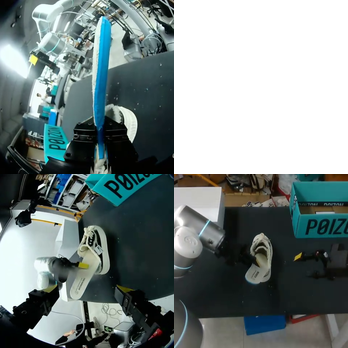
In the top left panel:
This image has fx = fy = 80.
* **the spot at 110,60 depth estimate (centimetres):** 162
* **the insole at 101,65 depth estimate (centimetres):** 6
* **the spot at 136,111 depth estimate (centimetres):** 13
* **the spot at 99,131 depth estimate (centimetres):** 8
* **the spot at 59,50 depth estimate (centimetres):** 46
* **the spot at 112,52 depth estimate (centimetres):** 166
